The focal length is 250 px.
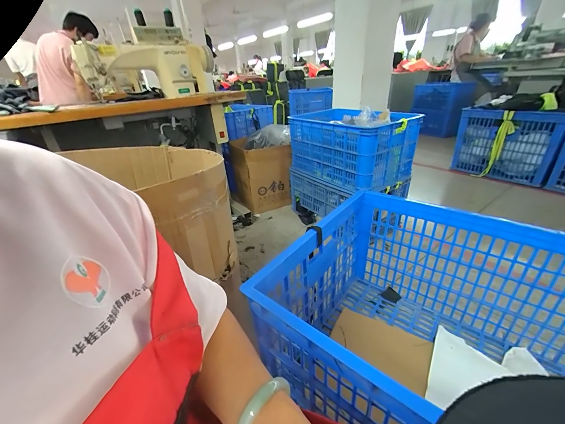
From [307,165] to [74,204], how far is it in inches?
50.85

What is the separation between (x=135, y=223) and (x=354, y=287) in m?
0.995

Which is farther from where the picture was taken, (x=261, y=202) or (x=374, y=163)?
(x=261, y=202)

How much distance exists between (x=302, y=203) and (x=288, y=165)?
0.256m

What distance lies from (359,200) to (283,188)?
2.562 feet

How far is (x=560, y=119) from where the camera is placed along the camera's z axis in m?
1.563

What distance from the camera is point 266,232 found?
148.0 centimetres

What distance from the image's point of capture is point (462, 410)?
0.667 ft

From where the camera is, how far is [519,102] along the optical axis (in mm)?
1696

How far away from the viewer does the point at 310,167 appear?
1399 millimetres

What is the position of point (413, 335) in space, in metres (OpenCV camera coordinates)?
(0.439, 0.414, 0.843)

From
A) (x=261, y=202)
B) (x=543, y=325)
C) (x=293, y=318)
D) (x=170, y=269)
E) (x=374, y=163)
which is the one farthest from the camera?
(x=261, y=202)

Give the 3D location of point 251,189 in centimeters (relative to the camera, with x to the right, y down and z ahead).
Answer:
(-19.5, -14.0, 158.0)

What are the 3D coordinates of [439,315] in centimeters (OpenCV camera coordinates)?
(56.4, 37.1, 90.3)

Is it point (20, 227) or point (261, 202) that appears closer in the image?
point (20, 227)

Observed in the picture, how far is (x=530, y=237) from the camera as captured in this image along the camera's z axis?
2.184ft

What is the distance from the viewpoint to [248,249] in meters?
1.342

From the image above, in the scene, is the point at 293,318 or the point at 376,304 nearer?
the point at 293,318

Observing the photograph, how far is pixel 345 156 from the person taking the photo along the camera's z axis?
3.804 ft

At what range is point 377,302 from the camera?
96.6cm

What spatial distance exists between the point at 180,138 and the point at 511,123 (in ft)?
7.064

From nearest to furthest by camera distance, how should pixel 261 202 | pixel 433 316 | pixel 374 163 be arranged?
pixel 433 316 → pixel 374 163 → pixel 261 202

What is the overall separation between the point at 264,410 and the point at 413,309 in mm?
884
